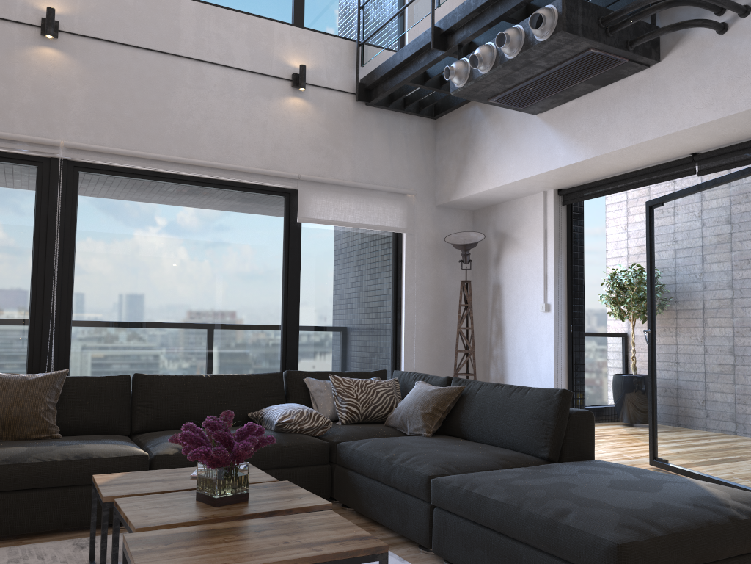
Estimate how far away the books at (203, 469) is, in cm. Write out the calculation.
Edge pixels: (191, 473), (248, 471)
Actual span ≈ 24.2 cm
Span in the image = sqrt((248 - 191)^2 + (473 - 471)^2) = 57 px
Focal length ≈ 650 px
Depth = focal length * actual span / span in the image = 650 * 24.2 / 57 = 276.0 cm
